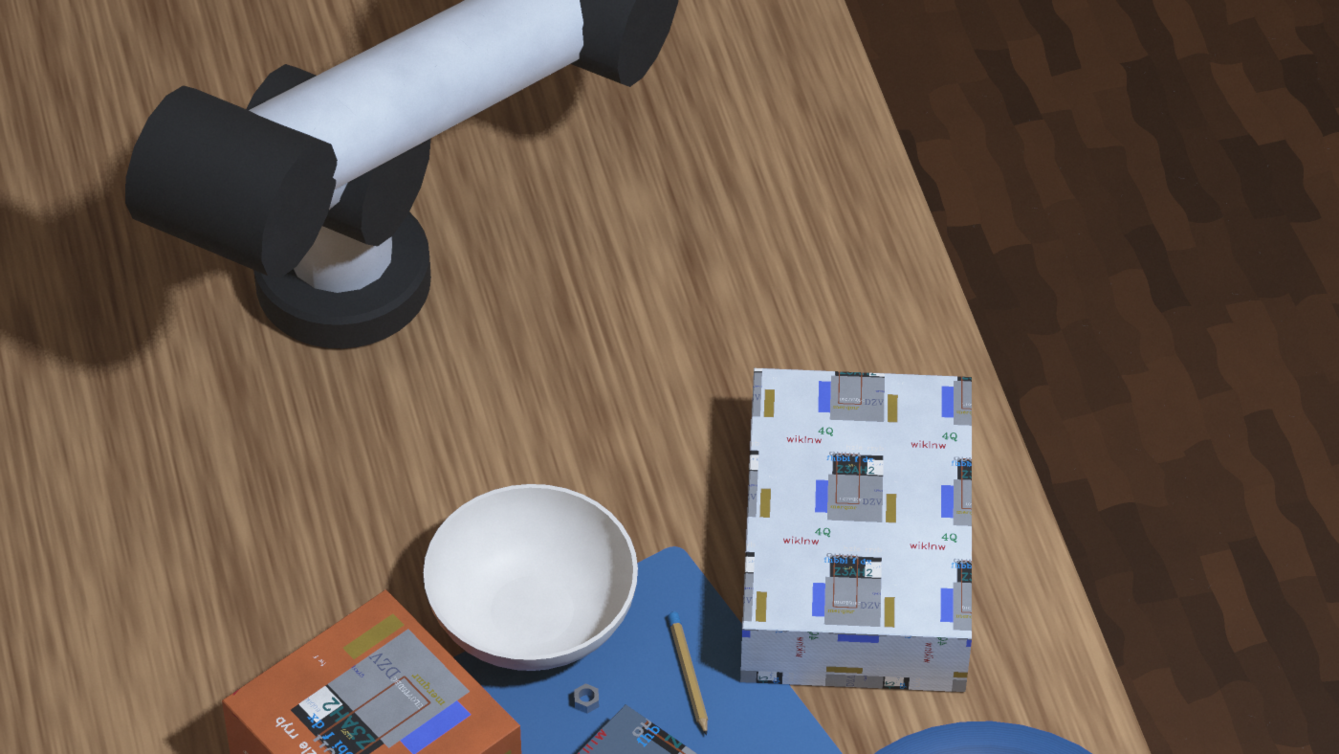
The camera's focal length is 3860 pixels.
The bowl seen at (x=531, y=576) appears at a camera distance of 2.63m.
Taking depth into account, the bowl seen at (x=531, y=576) and the box seen at (x=859, y=531) are 0.23m apart.
The nut seen at (x=586, y=692) appears at a camera distance of 2.57m.
In camera coordinates, the pencil seen at (x=688, y=670) has a depth of 2.58m.
The difference in camera distance, point (x=1153, y=742) minus point (x=779, y=372), is 0.77m.
